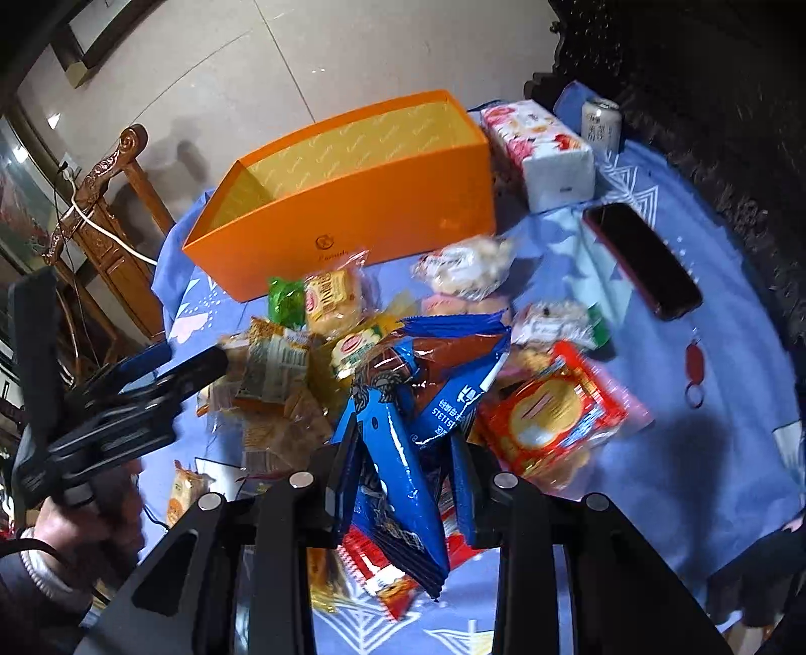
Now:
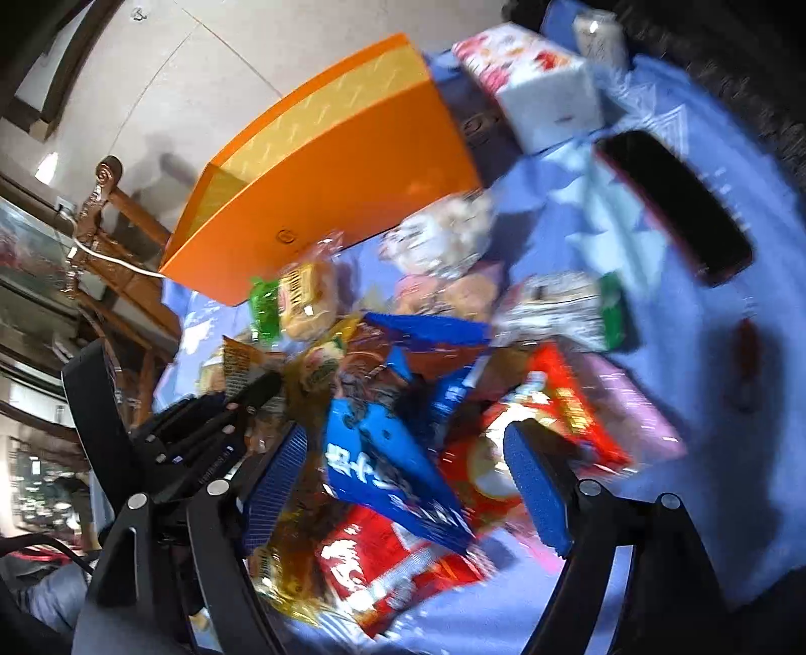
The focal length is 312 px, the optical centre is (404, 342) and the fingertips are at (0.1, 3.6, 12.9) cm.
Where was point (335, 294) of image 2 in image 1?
[360, 301]
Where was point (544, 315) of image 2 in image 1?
[552, 324]
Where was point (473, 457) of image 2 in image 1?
[513, 418]
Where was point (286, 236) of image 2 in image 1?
[324, 242]
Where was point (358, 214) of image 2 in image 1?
[386, 238]
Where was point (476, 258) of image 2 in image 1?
[496, 286]
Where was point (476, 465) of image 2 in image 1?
[515, 424]
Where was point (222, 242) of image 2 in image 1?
[251, 238]
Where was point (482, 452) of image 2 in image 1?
[521, 414]
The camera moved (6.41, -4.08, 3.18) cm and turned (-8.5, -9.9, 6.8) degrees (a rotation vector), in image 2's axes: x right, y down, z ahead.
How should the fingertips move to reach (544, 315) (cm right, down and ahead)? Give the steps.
In image 1: (552, 324)
Lens distortion: too large to triangulate
Estimated depth ≈ 14.7 cm
Right of the camera ≈ 7.1 cm
Down from the camera ≈ -1.4 cm
From the fingertips = (right, down, depth) - fingertips = (7.1, -1.4, 14.7) - (0.1, 3.6, 12.9) = (7.0, -5.0, 1.8) cm
Would the fingertips close on that exact spot? no
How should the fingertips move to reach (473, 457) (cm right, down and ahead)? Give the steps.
In image 1: (513, 418)
Lens distortion: small
Without the rotation = (513, 418) rotated by (8.5, 9.9, -6.8) degrees = (581, 357)
Parallax in x = 581 - 473 = 108 px
Pixels from centre = 581 - 404 = 177 px
Depth = (focal length · move right - pixels from centre · move ahead) / parallax = (312 · 6.41 - 177 · 3.18) / 108 = (1999.92 - 562.86) / 108 = 1437.06 / 108 = 13.3 cm
Right of the camera ≈ 3.2 cm
Down from the camera ≈ 5.3 cm
From the fingertips = (right, down, depth) - fingertips = (3.2, 5.3, 13.3) - (0.1, 3.6, 12.9) = (3.1, 1.7, 0.4) cm
Would the fingertips close on that exact spot? maybe
